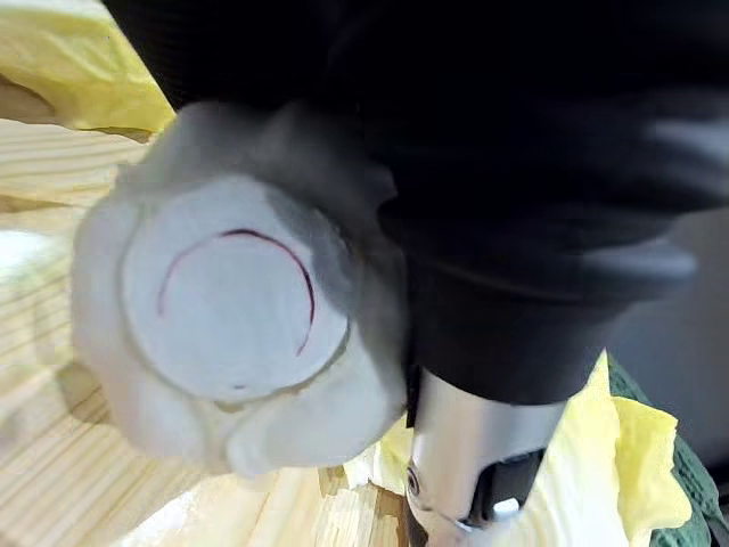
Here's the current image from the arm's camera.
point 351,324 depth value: 7.2 centimetres
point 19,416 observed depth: 7.9 centimetres
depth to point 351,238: 6.3 centimetres
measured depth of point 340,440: 7.7 centimetres
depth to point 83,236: 6.6 centimetres
